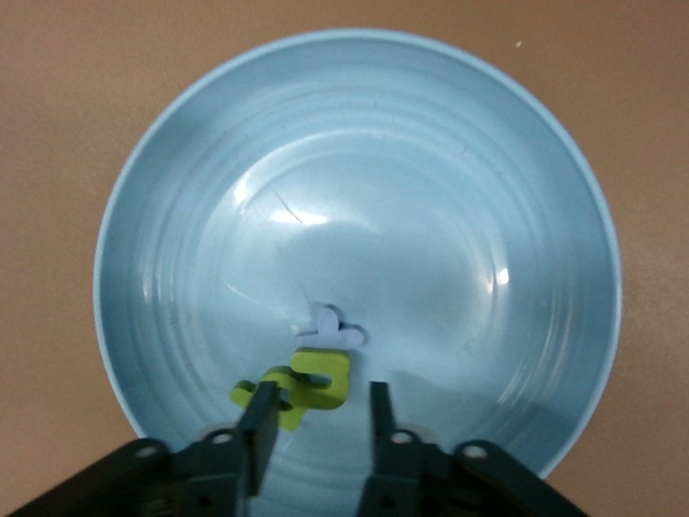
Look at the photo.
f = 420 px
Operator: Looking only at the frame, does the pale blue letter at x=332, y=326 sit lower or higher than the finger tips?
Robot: In the frame, the pale blue letter at x=332, y=326 appears higher than the finger tips.
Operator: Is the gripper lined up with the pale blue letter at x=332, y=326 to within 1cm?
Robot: Nope
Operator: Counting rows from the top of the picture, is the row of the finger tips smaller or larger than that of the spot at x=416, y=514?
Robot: The row number is smaller for the finger tips.
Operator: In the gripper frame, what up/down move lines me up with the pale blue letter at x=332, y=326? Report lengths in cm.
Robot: Shift 3cm up.
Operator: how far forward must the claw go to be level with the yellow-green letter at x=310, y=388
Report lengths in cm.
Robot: 1cm in the pointing direction.
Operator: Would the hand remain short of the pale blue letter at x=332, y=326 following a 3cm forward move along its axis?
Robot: Nope
